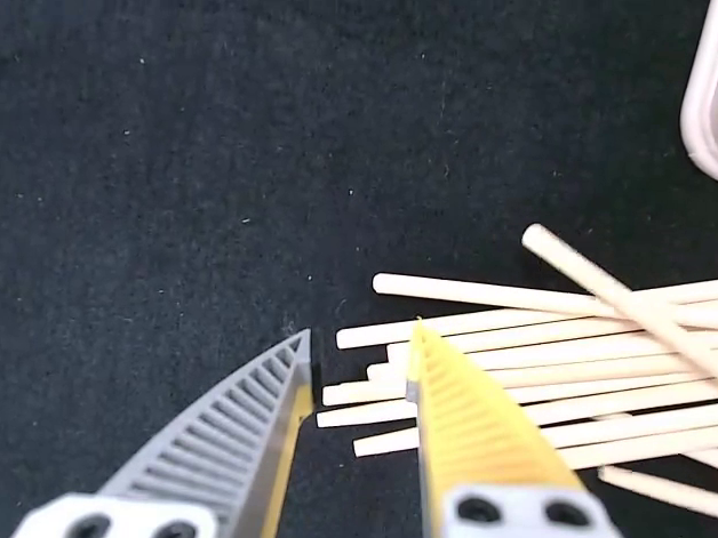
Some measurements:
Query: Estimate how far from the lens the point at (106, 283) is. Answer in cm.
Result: Roughly 15.7 cm.
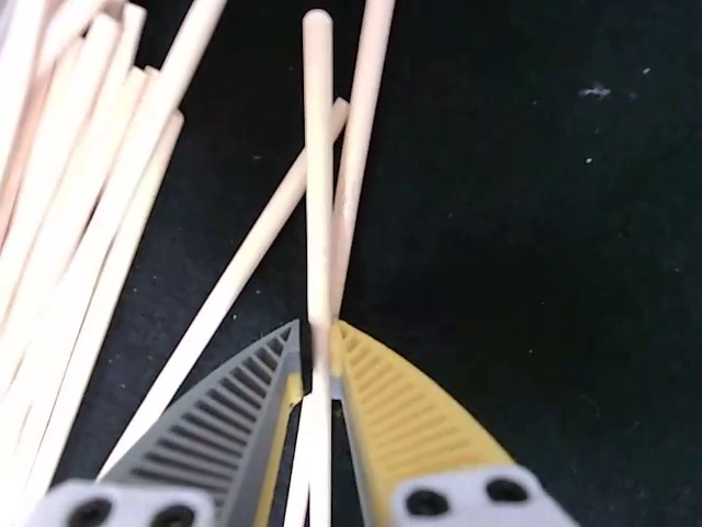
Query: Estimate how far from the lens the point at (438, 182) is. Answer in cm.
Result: Roughly 11.6 cm.
